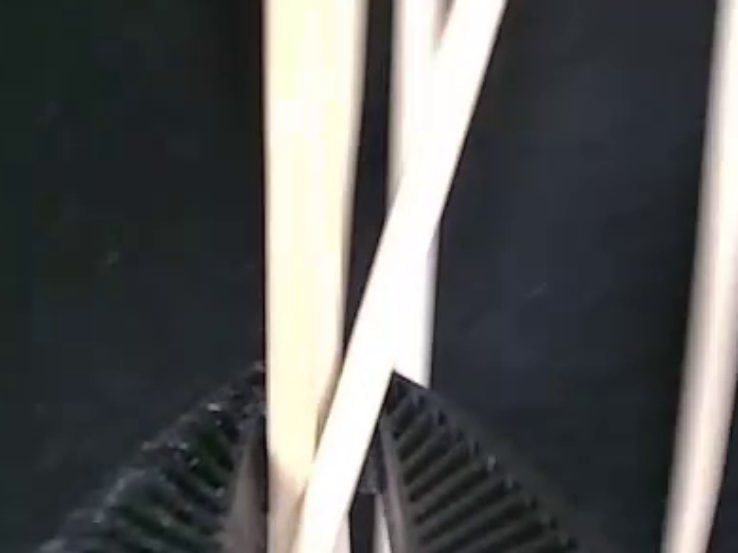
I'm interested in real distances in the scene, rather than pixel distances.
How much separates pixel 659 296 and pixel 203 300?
7.7 cm

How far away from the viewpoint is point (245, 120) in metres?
0.130

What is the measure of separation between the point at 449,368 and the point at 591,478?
3.6 cm

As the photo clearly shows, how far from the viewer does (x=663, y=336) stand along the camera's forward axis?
14.9cm

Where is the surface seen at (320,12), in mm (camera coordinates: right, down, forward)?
(-6, -34, 111)

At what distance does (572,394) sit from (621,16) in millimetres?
64

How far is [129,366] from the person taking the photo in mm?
140

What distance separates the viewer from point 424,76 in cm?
13.0

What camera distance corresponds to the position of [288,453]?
121mm

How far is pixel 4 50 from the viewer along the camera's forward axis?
0.406 ft

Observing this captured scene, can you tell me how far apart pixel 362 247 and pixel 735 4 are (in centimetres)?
6.9

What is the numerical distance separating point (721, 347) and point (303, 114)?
0.086 m

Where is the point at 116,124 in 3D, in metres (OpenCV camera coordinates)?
(-0.038, -0.023, 0.128)

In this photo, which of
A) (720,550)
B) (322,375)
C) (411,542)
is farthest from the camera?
(720,550)

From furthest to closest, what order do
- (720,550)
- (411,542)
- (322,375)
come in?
(720,550)
(322,375)
(411,542)

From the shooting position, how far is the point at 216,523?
0.097 meters

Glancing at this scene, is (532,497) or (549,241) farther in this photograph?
(549,241)

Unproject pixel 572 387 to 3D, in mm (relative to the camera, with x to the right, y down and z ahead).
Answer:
(36, 19, 150)

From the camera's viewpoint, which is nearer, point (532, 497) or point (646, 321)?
point (532, 497)

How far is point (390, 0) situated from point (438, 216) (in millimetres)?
34

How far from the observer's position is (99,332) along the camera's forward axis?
138 millimetres

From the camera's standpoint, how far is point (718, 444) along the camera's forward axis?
0.156 m
